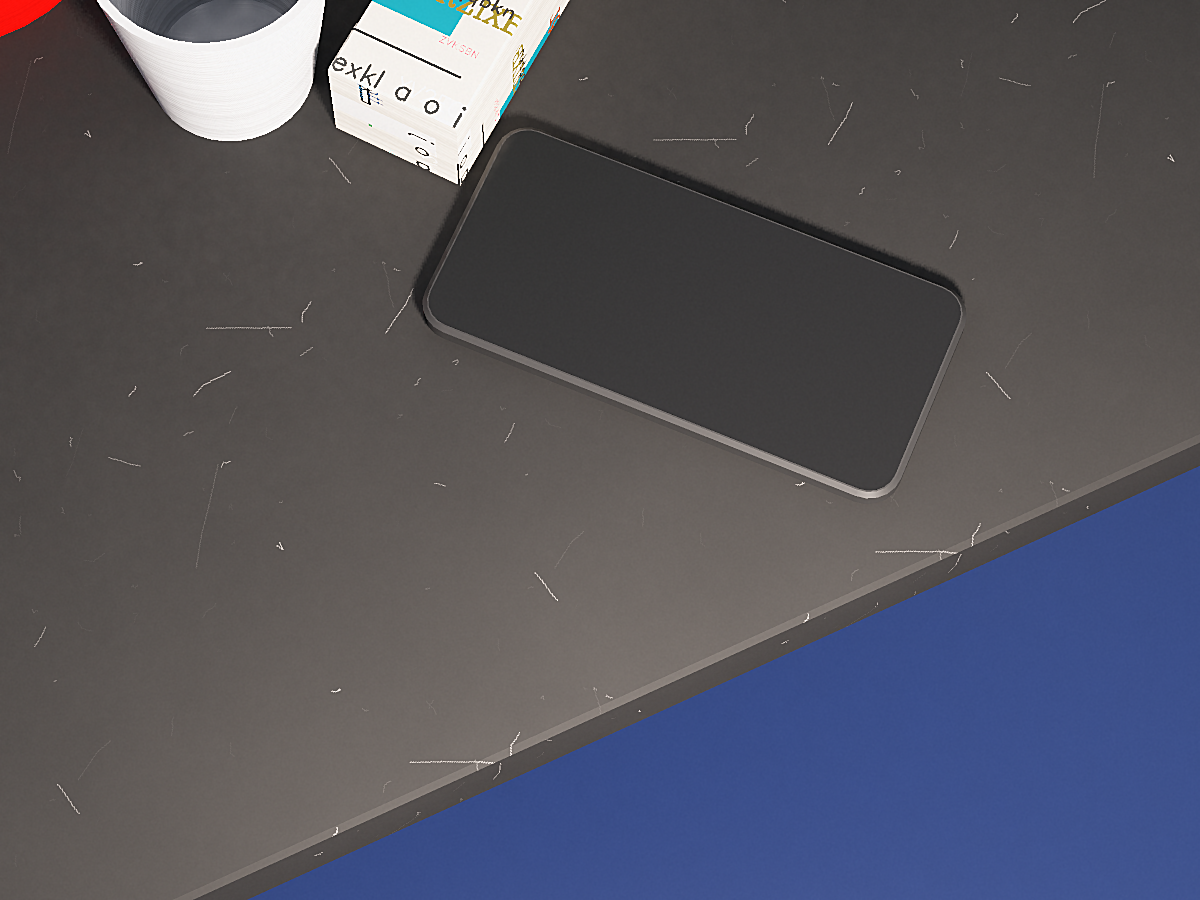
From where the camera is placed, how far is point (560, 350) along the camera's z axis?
0.974 m

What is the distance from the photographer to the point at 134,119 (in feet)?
3.319

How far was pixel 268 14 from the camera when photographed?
102.2cm

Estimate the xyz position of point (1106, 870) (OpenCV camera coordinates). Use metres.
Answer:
(0.273, 0.226, 1.681)

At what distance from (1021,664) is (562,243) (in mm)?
797

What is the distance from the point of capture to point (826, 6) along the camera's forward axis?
1030 mm

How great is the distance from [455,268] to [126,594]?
14.5 cm

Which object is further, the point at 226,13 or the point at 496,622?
the point at 226,13

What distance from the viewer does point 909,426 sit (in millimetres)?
966

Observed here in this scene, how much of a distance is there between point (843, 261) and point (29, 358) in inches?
10.16

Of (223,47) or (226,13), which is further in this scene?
(226,13)

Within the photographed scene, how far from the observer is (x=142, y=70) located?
3.196ft

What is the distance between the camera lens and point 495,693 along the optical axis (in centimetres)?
94.1

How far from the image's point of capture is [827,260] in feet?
3.237

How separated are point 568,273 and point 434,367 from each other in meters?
0.052

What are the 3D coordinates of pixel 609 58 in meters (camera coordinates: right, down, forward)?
(0.003, -0.128, 1.022)
